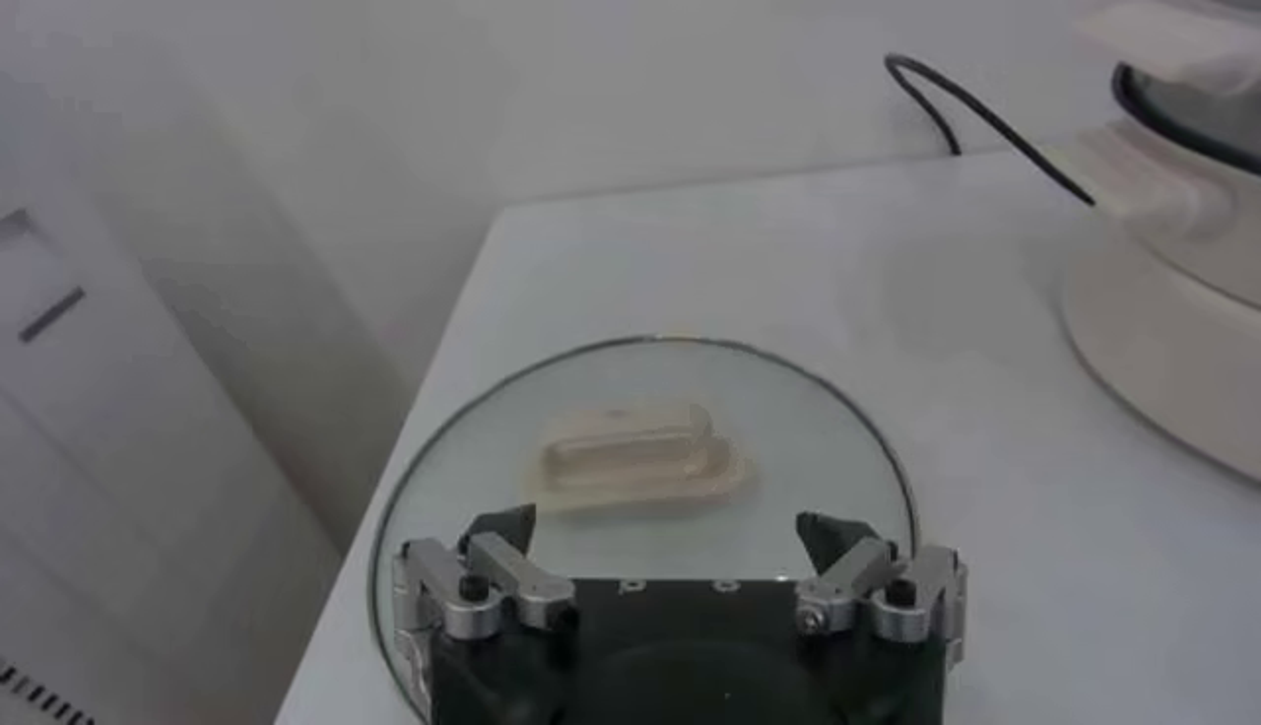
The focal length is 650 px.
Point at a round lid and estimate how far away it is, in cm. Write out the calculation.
Pixel: (812, 461)
Endpoints: (376, 541), (867, 418)
Size in the image = √((867 − 376)² + (541 − 418)²) = 506 px
Actual size ≈ 28.1 cm
Depth = focal length × actual size / size in the image = 650 × 28.1 / 506 = 36.1 cm
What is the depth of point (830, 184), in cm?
61.9
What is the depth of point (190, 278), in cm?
73.6
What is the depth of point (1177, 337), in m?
0.314
